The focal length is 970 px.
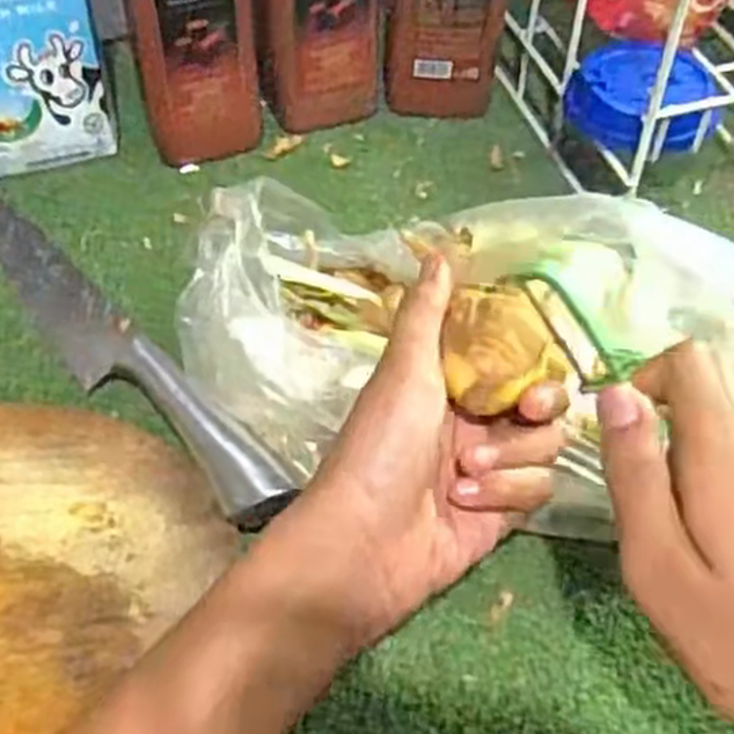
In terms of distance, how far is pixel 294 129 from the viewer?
2.142ft

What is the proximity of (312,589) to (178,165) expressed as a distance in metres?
0.354

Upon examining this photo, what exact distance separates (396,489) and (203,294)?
14.4 centimetres

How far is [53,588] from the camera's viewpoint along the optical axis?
0.421m

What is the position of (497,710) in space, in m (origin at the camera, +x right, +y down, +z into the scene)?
(0.052, 0.138, 0.415)

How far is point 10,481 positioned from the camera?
17.71 inches

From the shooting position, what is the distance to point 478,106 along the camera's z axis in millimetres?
655

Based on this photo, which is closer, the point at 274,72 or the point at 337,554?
the point at 337,554

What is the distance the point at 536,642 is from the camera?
43.3 centimetres

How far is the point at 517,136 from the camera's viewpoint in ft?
2.125

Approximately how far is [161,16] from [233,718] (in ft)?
1.246

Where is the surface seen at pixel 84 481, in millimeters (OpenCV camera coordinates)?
(-132, 53, 452)

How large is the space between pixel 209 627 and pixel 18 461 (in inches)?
6.76

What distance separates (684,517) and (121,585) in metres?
0.233

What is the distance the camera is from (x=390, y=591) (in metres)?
0.353

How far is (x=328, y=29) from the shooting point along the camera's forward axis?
1.911 ft

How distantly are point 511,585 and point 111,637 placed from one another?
17.5 cm

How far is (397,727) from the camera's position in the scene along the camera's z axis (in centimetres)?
40.7

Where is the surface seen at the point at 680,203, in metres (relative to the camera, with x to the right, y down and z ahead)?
(0.193, -0.102, 0.611)

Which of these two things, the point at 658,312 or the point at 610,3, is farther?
the point at 610,3

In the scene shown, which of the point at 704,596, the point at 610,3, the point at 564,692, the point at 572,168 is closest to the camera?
the point at 704,596

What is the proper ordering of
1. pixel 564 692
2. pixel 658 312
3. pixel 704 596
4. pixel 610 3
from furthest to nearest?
pixel 610 3
pixel 658 312
pixel 564 692
pixel 704 596

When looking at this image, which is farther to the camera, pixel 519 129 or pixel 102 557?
pixel 519 129
